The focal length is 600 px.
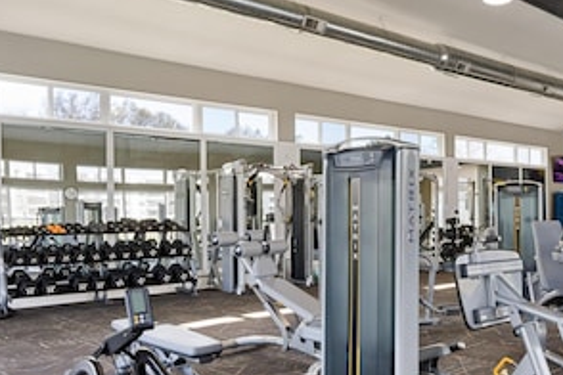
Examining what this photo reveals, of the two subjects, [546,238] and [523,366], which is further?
[546,238]

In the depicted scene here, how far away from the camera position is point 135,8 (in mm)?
8432

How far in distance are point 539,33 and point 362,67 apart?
10.3 feet

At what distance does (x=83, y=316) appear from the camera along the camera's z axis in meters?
7.73

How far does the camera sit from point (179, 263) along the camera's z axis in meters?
9.44

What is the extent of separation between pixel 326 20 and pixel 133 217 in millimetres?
4192

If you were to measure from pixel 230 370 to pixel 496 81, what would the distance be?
7.94 meters

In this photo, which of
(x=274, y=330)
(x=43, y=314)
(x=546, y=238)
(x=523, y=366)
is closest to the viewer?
(x=523, y=366)

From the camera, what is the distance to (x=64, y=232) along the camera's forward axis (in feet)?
28.0

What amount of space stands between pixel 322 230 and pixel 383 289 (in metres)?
0.57

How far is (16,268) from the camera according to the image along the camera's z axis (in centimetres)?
831

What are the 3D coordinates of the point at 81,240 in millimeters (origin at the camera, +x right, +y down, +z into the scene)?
(-2694, 766, 9138)

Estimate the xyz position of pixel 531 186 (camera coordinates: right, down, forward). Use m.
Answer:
(3.69, -0.03, 8.36)

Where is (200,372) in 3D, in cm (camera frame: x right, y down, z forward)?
(-61, 147, 490)

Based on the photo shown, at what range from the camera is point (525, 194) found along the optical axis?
8.38 m

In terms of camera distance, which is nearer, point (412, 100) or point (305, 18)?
point (305, 18)

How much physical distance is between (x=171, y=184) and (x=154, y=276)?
5.47ft

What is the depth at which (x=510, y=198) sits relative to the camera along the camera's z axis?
8469 mm

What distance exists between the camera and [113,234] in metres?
9.20

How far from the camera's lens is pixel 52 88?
8988 millimetres

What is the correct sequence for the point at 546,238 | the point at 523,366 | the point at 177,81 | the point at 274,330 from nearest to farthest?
the point at 523,366, the point at 546,238, the point at 274,330, the point at 177,81

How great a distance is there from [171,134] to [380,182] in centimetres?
744

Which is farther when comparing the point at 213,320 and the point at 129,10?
the point at 129,10
